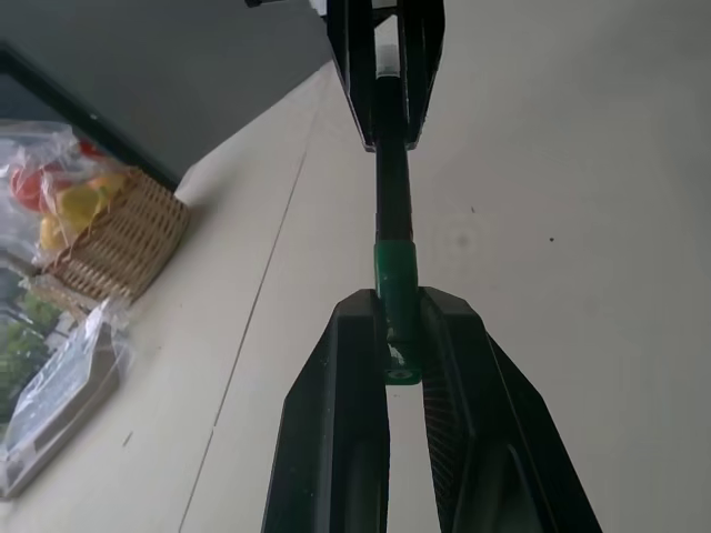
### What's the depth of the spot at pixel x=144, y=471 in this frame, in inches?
Seen from the camera, the spot at pixel x=144, y=471 lies at a depth of 12 inches.

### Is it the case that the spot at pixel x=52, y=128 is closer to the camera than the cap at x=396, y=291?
no

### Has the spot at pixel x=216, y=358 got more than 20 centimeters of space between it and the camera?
yes

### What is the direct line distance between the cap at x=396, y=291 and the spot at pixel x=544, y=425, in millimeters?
A straight line from the cap at x=396, y=291 to the spot at pixel x=544, y=425 would be 43 millimeters long.

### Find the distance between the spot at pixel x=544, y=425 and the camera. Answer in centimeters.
The spot at pixel x=544, y=425 lies at roughly 6 centimeters from the camera.

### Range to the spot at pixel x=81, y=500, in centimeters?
From the lens, the spot at pixel x=81, y=500 is about 33 centimeters away.

